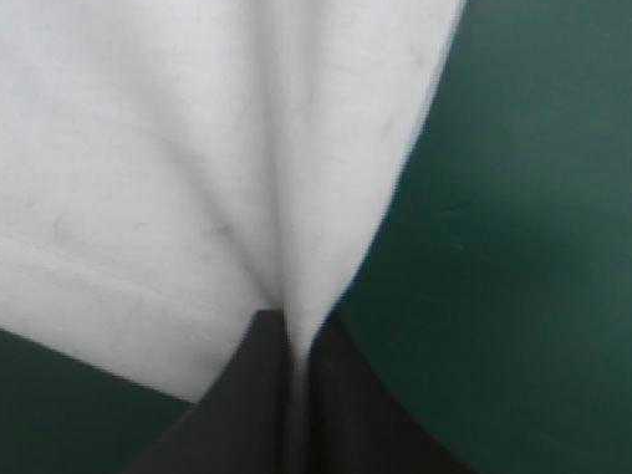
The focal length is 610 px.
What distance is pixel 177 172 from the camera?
5.58 inches

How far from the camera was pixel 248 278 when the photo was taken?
143 mm

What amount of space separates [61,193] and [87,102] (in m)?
0.02

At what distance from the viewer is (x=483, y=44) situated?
0.15 meters

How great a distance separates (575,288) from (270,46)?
0.10m

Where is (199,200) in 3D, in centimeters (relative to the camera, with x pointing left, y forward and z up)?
(2.7, 14.2, 0.8)

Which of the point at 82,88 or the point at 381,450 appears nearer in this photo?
the point at 381,450

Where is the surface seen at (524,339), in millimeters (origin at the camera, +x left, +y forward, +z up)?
(-53, 162, -26)

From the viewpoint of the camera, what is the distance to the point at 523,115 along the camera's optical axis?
0.15 meters

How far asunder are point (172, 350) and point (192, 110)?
0.06 meters

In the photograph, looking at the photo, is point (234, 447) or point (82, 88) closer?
point (234, 447)

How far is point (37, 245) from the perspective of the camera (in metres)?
0.14

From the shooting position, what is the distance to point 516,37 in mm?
146

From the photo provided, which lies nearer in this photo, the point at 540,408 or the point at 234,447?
the point at 234,447

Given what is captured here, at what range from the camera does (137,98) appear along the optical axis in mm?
141

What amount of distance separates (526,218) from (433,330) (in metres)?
0.04

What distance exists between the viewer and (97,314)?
14.6 cm
